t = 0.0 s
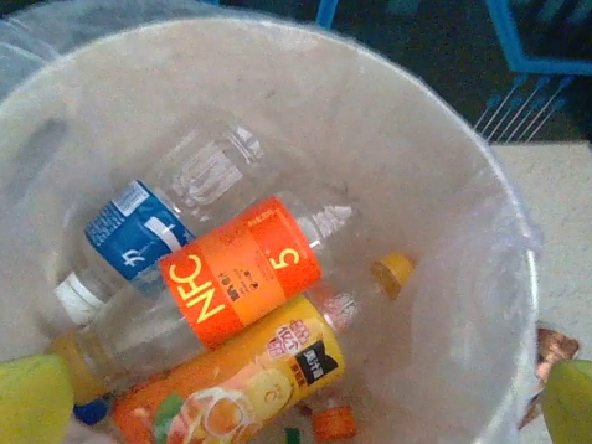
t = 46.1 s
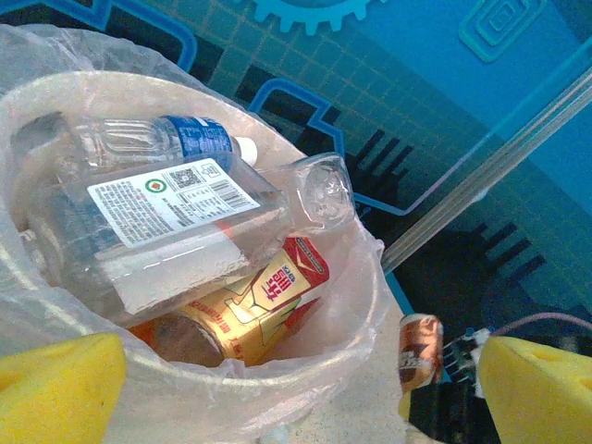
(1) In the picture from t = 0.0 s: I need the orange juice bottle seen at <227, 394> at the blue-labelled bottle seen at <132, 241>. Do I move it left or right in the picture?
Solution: left
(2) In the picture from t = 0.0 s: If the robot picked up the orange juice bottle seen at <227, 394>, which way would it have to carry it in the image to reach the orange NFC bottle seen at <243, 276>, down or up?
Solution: up
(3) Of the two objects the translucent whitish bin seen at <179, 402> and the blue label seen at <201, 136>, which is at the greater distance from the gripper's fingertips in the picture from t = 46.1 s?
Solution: blue label
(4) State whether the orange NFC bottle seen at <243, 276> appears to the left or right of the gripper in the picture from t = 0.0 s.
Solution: left
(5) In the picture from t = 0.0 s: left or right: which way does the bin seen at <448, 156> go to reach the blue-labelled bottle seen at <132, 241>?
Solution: left
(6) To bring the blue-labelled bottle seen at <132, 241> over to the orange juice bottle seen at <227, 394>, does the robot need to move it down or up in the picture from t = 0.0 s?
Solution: down
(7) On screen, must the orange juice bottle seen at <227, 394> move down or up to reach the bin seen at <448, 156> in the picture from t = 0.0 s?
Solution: up
